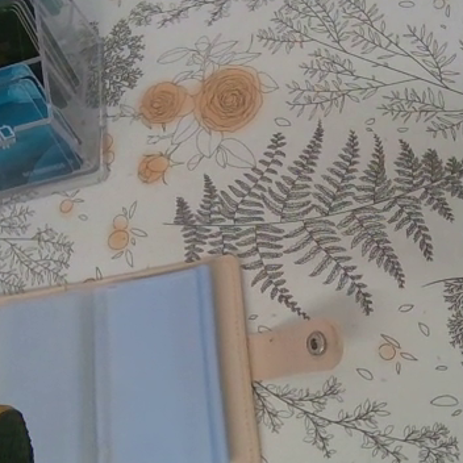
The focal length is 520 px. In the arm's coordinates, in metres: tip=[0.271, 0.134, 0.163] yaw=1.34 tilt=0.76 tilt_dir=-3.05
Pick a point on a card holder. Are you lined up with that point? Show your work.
Card holder: at (105, 382)
Going straight down, the gripper lands at: (381, 397)
Offset right in the picture ≈ -0.138 m
Offset up in the picture ≈ 0.007 m
Picture right, in the arm's axes = (cos(yaw), sin(yaw)) = (cos(1.34), sin(1.34)) = (0.229, 0.973)
Picture up, in the arm's axes = (-sin(yaw), cos(yaw)) = (-0.973, 0.229)
Move = offset right · picture right + offset up · picture up = -0.138 · (0.229, 0.973) + 0.007 · (-0.973, 0.229) = (-0.038, -0.133) m
Target = tip + move = (0.271, 0.134) + (-0.038, -0.133) = (0.233, 0.001) m
Distance to move = √((-0.038)² + (-0.133)²) = 0.138 m
Lined up (within 0.02 m)? 0.138 ≥ 0.02, so no
